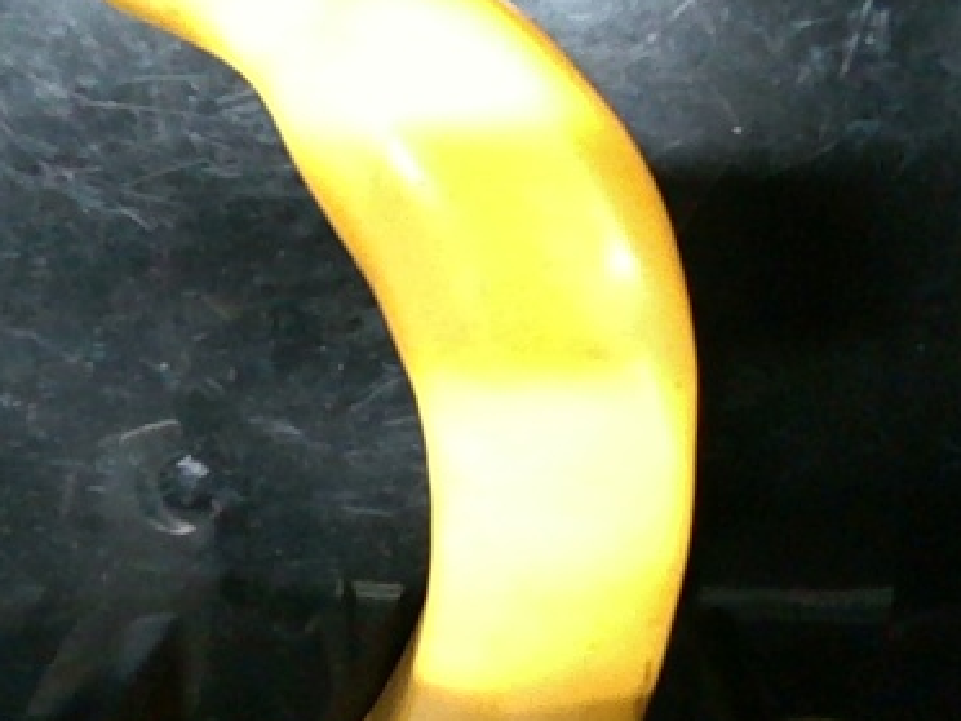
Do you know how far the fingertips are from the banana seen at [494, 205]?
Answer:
8.5 centimeters
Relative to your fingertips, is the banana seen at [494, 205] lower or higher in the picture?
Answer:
higher
